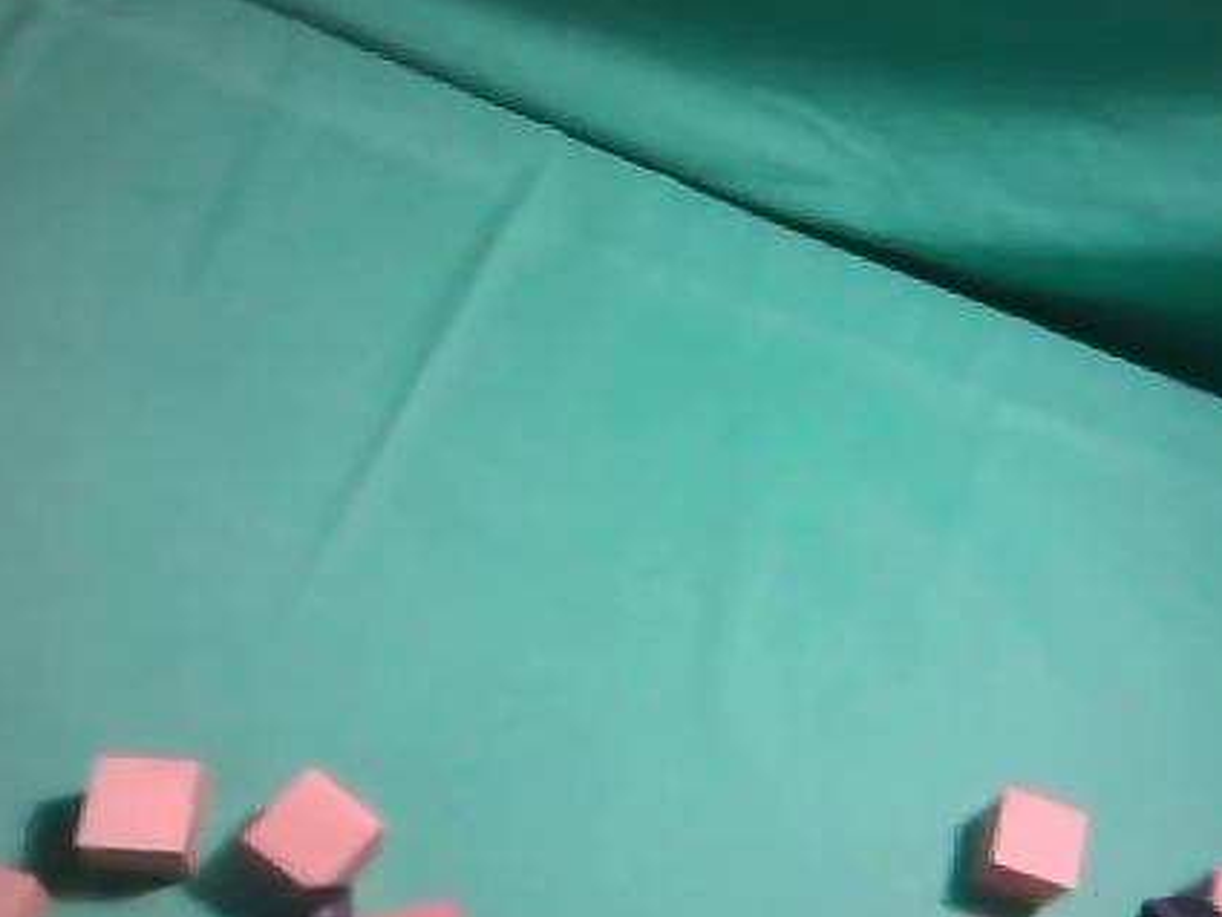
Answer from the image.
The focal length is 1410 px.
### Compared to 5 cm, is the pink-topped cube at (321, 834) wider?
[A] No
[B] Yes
A

